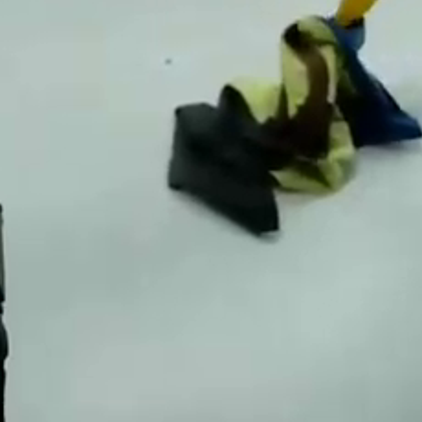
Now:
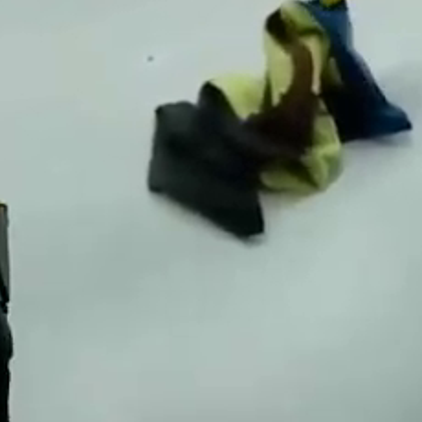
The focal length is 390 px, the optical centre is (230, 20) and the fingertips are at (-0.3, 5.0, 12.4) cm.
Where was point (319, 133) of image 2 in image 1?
[334, 138]
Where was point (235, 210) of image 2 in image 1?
[252, 208]
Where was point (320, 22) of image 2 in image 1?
[335, 35]
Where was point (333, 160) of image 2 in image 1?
[346, 163]
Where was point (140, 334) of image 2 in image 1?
[155, 326]
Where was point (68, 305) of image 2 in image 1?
[83, 296]
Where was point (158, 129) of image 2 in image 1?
[178, 129]
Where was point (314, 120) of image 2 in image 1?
[329, 126]
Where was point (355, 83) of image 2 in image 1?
[368, 92]
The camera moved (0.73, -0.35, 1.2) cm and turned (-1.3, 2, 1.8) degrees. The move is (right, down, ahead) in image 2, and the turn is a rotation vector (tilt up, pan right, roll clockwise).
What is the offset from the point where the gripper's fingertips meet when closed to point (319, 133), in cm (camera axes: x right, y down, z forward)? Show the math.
Match in image 1: (334, 138)
Lens distortion: too large to triangulate
Estimated depth ≈ 31.6 cm
Right of the camera ≈ 7.6 cm
Down from the camera ≈ 9.6 cm
From the fingertips = (right, down, depth) - fingertips = (7.6, 9.6, 31.6) - (-0.3, 5.0, 12.4) = (7.9, 4.6, 19.2) cm
If I closed now, would that point be between the fingertips? no
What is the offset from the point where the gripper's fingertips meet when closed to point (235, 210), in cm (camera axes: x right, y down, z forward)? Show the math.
Match in image 1: (252, 208)
Lens distortion: large, but it mostly cancels out here
With the camera's turn undone = (252, 208) rotated by (1.3, -2, -1.8) degrees = (244, 196)
Disparity in y = 196 - 210 = -14 px
Pixels from centre = 196 - 20 = 176 px
Depth = (focal length · move down - pixels from centre · move ahead) / disparity = (390 · (-0.35) - 176 · 1.2) / (-14) = (-136.5 - 211.2) / (-14) = -347.7 / (-14) = 24.8 cm
Right of the camera ≈ 0.4 cm
Down from the camera ≈ 13.1 cm
From the fingertips = (right, down, depth) - fingertips = (0.4, 13.1, 24.8) - (-0.3, 5.0, 12.4) = (0.7, 8.1, 12.4) cm
If I closed now, would that point be between the fingertips? no
